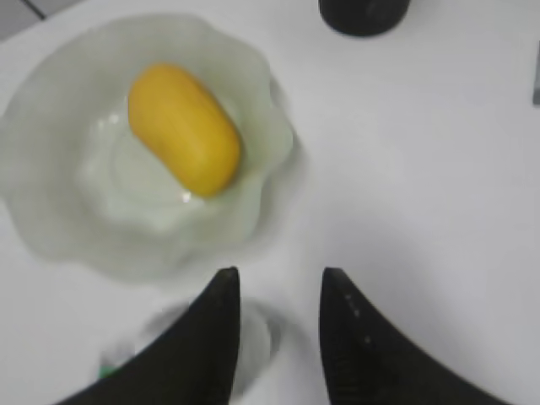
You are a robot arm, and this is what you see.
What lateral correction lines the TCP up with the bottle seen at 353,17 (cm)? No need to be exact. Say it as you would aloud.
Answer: Six centimetres to the right
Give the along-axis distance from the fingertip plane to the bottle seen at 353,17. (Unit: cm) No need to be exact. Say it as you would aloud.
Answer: Twenty-seven centimetres
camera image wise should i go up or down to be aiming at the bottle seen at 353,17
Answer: Up
